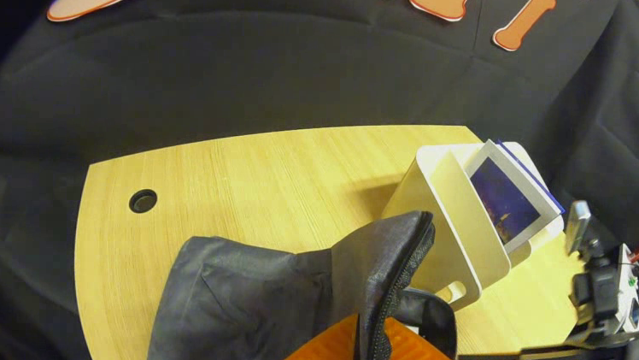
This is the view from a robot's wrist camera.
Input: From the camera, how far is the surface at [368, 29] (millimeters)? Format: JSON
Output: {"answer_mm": 434}
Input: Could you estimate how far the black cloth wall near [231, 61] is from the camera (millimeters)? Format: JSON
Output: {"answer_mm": 415}
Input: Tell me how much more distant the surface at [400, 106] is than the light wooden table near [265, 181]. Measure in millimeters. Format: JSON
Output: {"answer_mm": 148}
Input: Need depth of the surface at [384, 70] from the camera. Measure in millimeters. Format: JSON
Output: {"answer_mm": 549}
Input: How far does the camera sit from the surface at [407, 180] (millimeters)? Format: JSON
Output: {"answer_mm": 388}
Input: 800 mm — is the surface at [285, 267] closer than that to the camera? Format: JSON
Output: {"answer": true}
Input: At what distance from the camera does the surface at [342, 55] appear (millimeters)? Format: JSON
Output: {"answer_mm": 480}
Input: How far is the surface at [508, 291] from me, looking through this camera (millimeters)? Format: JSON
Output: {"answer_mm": 419}
